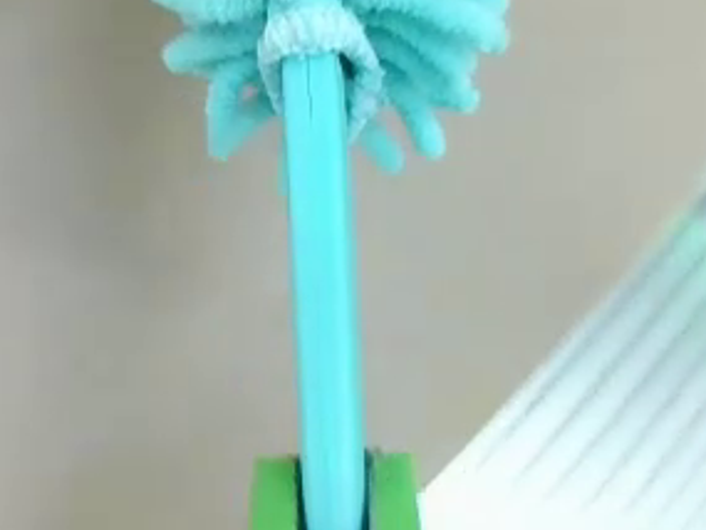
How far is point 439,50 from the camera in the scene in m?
0.154

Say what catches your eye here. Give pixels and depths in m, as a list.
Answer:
- handle (325, 308): 0.134 m

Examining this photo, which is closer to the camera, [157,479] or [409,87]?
[409,87]

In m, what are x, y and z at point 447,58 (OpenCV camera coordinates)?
(0.017, -0.036, 0.155)

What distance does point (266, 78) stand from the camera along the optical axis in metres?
0.142

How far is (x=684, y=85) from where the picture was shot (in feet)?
1.755

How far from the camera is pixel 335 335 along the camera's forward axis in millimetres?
134

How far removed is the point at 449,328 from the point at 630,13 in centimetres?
23.1

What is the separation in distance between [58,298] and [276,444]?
5.00 inches

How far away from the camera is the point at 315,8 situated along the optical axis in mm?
134

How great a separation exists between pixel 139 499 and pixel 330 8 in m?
0.329

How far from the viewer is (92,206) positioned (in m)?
0.415

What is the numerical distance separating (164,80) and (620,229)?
270 mm

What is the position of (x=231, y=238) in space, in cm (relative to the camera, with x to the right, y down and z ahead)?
(-5.9, -1.3, 43.6)

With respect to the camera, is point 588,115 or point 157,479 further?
point 588,115

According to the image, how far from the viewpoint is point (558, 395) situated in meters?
0.646

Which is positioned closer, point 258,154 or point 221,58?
point 221,58

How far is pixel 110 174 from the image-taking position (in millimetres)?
419
